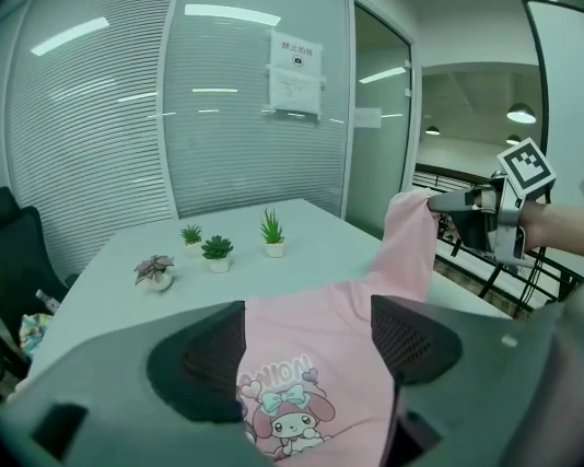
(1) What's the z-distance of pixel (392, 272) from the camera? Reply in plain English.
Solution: I'd estimate 11.3 inches.
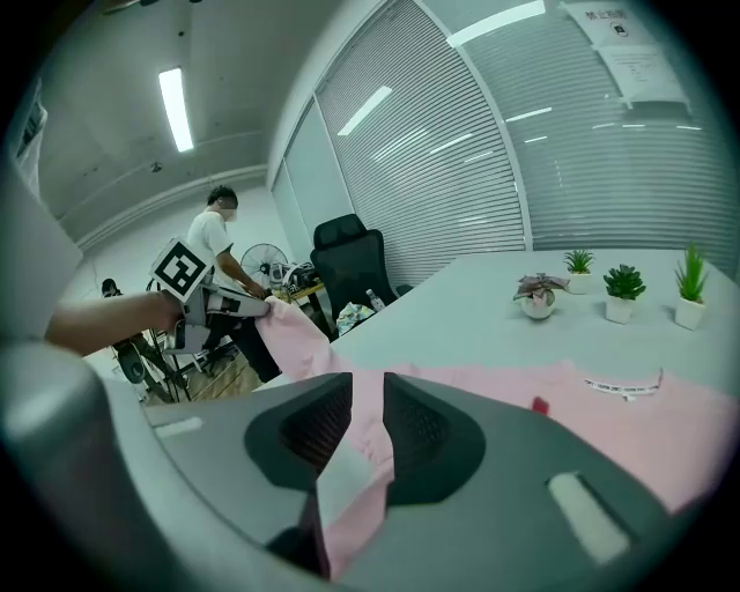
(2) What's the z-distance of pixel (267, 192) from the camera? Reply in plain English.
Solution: I'd estimate 107.8 inches.
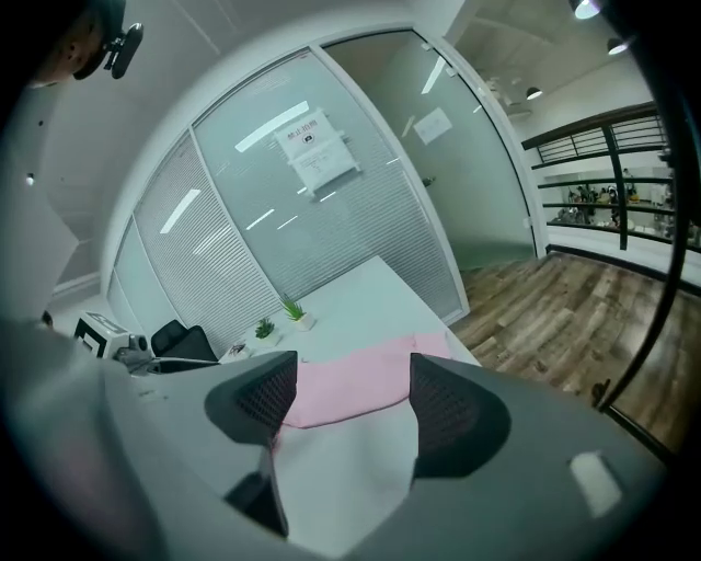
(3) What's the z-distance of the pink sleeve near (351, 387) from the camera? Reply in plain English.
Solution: I'd estimate 8.5 inches.
